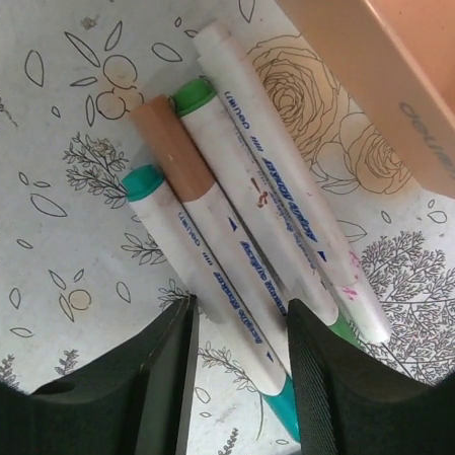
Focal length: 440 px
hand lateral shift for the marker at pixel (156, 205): 0.024 meters to the left
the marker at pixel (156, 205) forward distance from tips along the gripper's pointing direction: 0.011 meters
